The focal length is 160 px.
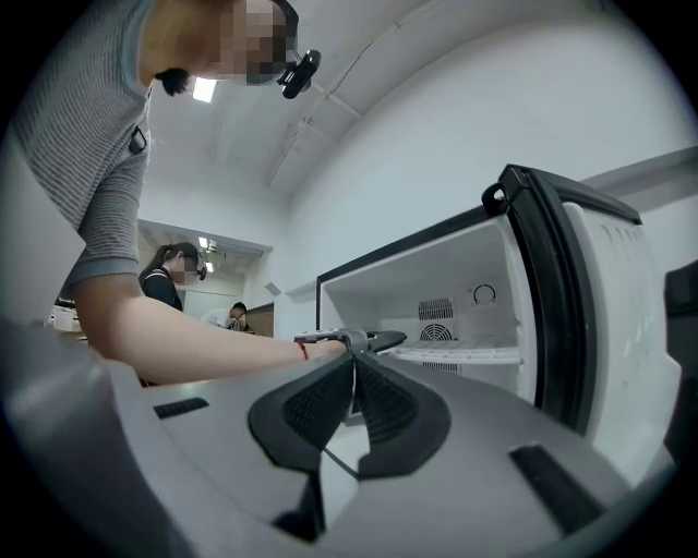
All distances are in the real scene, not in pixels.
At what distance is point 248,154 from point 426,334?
116.21 inches

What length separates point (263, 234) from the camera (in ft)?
7.062

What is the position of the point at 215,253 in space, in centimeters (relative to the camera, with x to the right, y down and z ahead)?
(-377.1, -62.3, 380.0)

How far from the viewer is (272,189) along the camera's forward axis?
7.720ft

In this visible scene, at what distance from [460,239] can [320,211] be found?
1.652m

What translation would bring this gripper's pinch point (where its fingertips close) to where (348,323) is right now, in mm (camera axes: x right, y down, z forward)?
(-2, 71, 318)

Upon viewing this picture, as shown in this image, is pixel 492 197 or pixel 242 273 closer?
pixel 492 197

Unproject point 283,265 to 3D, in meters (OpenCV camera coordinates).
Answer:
(-0.959, -0.147, 2.206)

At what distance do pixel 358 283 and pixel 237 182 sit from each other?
9.032 feet

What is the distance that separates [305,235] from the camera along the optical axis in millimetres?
1806

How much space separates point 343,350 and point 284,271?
2.197 m

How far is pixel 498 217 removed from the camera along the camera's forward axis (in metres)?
0.140

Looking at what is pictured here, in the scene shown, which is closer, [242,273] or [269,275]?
[269,275]

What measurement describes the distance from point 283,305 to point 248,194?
1.726 meters

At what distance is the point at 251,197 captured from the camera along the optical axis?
6.915ft

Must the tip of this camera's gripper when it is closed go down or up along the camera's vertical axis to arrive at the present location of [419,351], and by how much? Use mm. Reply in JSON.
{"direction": "down", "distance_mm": 79}

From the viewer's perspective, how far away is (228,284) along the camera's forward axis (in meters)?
5.025

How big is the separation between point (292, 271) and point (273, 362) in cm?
190.4

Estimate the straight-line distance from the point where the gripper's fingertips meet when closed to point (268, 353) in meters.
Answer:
0.105

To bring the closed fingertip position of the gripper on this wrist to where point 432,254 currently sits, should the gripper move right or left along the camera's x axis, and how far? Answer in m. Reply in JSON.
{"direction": "right", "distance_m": 0.123}

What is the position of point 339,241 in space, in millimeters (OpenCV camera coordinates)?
(-97, -275, 1298)

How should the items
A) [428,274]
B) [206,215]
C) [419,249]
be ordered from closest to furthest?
[419,249]
[428,274]
[206,215]

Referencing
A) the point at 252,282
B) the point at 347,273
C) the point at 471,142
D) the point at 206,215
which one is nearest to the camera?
the point at 347,273

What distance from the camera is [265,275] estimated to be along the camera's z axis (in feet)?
7.540

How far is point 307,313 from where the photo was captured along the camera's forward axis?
71.16 inches

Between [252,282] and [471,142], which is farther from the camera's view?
[252,282]

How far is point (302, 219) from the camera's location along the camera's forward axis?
197.1cm
